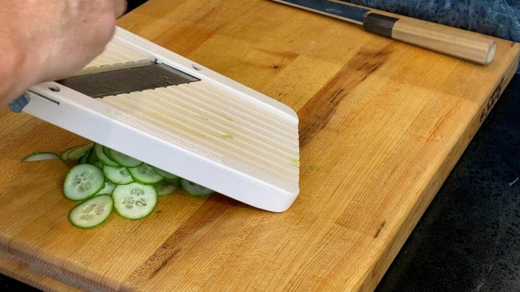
- Does the cucumber slice at (x=134, y=200) measure less than 2 centimetres from side to side? Yes or no?
- no
- Along its longest axis, how long is the wooden knife handle at (x=433, y=37)? Don't use digits.
- thirteen centimetres
- Along the viewing direction, how far away is the cucumber slice at (x=134, y=200)? Don't use digits.
- eighty centimetres
- Does the wooden knife handle at (x=433, y=37) surpass 6 centimetres in width? Yes or no?
- no
